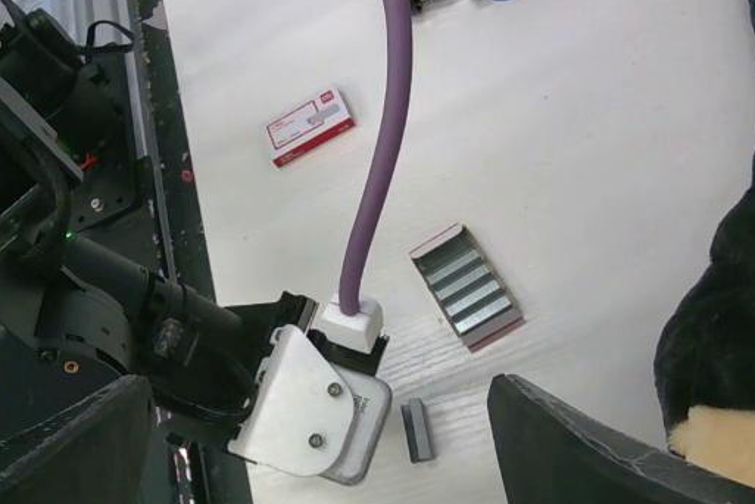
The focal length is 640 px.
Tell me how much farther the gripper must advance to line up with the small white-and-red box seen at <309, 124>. 33.5 centimetres
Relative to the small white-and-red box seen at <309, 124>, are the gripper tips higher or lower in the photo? lower
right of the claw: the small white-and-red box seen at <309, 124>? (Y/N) N
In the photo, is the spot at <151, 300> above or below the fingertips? above
